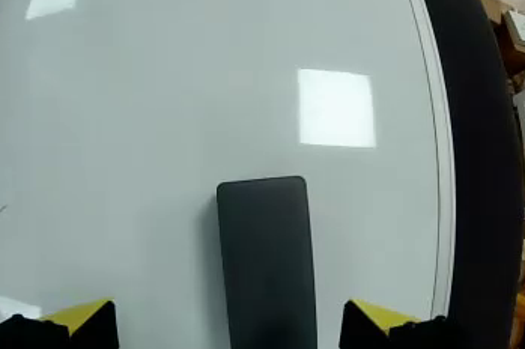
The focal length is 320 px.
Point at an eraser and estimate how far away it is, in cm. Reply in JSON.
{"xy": [268, 276], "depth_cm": 15.2}
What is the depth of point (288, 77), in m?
0.203
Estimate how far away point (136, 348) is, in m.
0.191
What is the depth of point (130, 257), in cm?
19.6
